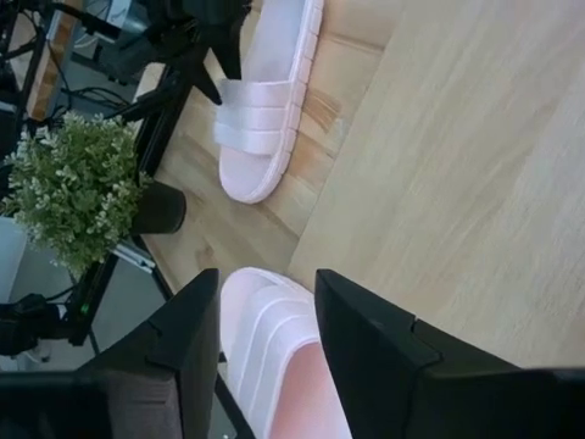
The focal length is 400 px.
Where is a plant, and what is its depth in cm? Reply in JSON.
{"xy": [77, 183], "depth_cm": 42.0}
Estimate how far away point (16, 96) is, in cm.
157.1
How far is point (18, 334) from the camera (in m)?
0.656
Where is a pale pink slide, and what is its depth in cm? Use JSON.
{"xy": [258, 111], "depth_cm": 39.0}
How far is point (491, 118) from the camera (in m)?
0.234
